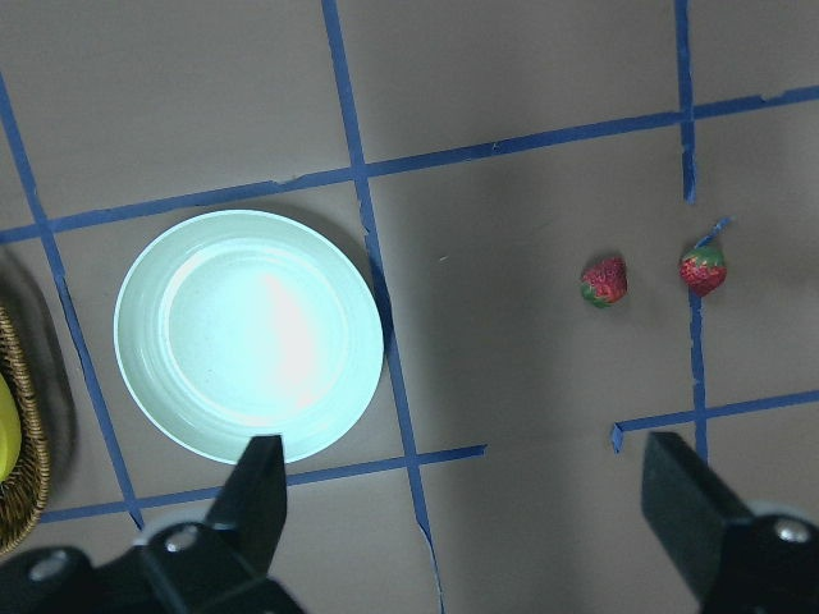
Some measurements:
Can the hand, opened 5 centimetres, get around the red strawberry near (604, 284)?
(A) Yes
(B) No
Answer:
(A)
